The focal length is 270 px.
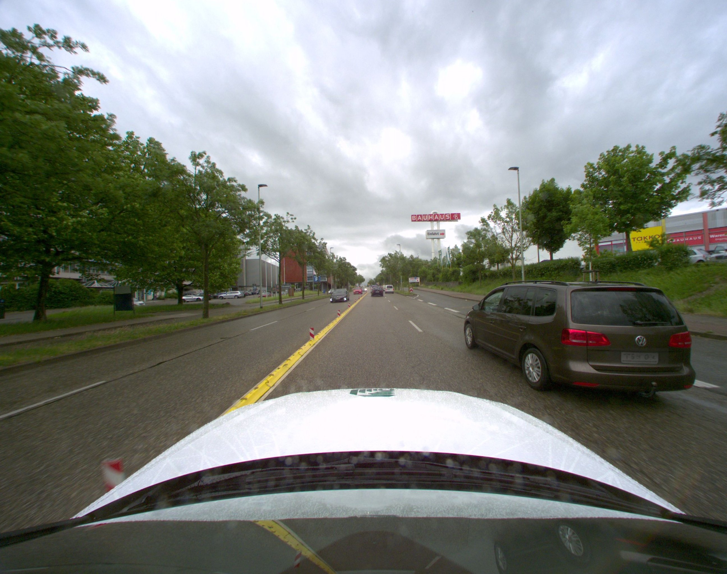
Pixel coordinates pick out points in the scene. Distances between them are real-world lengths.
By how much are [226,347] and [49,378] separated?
10.7 feet

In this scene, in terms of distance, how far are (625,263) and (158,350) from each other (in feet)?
79.8

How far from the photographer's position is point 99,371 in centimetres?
577

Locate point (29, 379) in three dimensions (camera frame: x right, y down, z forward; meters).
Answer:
(-6.86, 1.88, 5.50)

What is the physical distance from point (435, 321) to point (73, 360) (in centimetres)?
1150

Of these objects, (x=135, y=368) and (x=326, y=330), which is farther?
(x=326, y=330)

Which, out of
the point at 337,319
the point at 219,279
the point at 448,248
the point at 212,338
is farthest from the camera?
the point at 448,248

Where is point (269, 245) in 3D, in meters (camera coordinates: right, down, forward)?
(-10.67, -4.30, 29.36)

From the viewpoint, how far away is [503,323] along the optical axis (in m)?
4.92

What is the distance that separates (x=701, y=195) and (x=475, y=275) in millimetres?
31920

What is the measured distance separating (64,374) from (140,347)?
10.1 feet

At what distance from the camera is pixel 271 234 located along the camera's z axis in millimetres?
25532

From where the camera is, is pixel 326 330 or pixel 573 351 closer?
pixel 573 351

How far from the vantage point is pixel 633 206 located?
17.0m

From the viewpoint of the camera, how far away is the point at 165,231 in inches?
641

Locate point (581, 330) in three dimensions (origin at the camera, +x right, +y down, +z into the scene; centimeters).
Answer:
(249, 52, 318)

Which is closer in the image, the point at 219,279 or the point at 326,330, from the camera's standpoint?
the point at 326,330

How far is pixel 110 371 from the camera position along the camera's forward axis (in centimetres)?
584

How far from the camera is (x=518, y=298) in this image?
4617mm

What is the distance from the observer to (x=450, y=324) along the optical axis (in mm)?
10923

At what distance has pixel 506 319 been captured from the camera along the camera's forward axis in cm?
493

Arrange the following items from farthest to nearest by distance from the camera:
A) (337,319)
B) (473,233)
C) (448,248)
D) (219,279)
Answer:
(448,248) → (473,233) → (219,279) → (337,319)

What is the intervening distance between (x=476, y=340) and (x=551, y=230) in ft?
79.9
